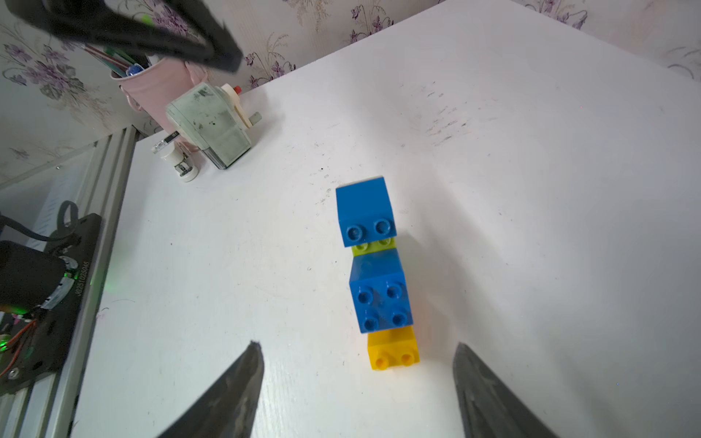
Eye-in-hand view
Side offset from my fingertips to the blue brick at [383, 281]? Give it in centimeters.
1.7 centimetres right.
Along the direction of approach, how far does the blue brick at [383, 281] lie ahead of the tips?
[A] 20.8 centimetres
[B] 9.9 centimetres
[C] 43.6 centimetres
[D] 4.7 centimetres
D
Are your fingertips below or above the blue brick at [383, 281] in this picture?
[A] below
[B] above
A
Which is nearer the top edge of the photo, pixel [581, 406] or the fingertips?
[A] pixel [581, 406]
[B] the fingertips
B
